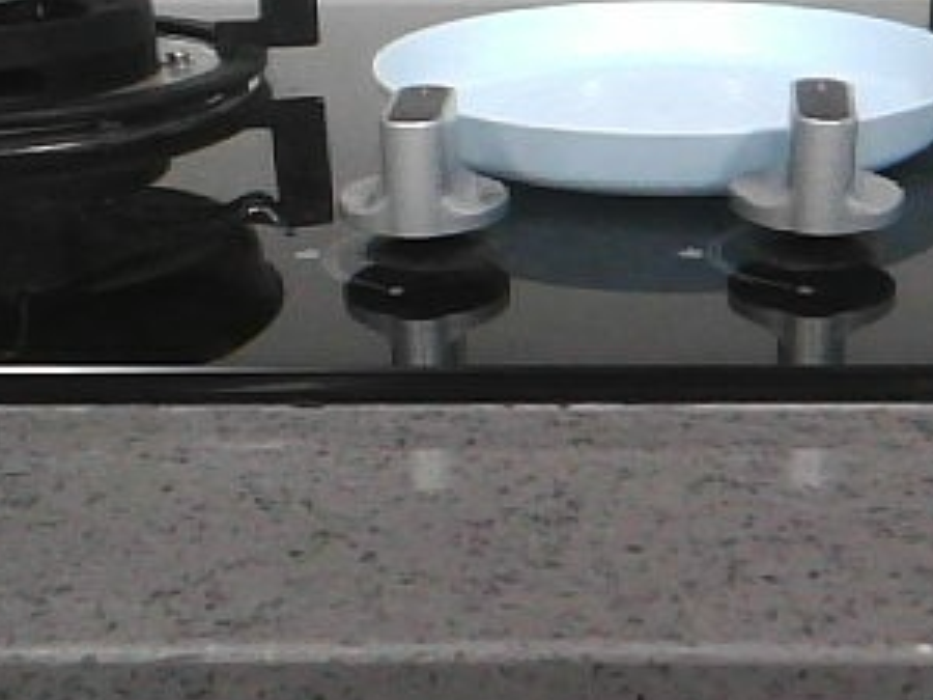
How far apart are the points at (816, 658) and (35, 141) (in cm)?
32.8
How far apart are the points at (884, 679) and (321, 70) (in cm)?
64.1
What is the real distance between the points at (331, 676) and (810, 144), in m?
0.171
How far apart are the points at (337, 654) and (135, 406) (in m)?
0.102
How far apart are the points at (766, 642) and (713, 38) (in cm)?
36.1
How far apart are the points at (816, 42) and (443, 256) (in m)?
0.224
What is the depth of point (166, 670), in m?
0.235
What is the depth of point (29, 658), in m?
0.236
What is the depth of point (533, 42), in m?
0.548
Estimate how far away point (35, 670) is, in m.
0.236
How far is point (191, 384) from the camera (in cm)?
31.5
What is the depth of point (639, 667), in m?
0.234
